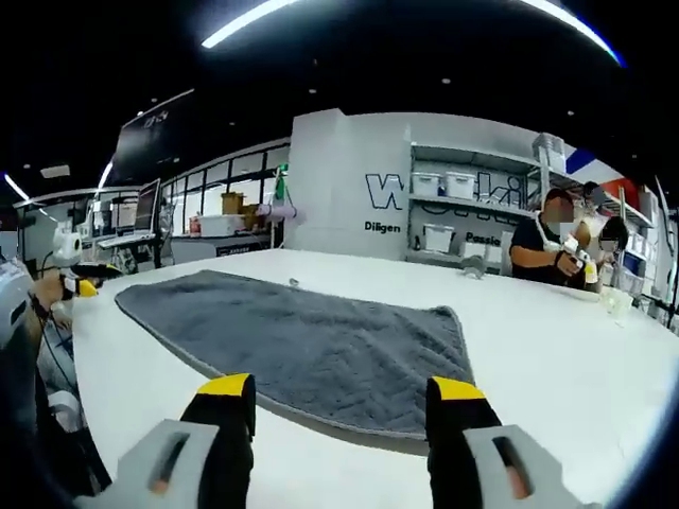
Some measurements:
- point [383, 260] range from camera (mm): 1060
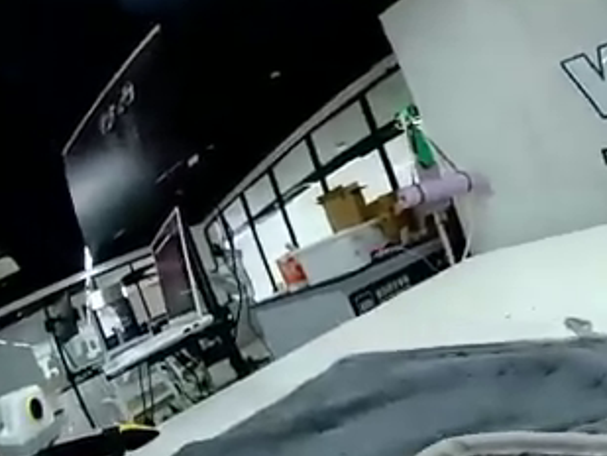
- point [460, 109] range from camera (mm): 2936
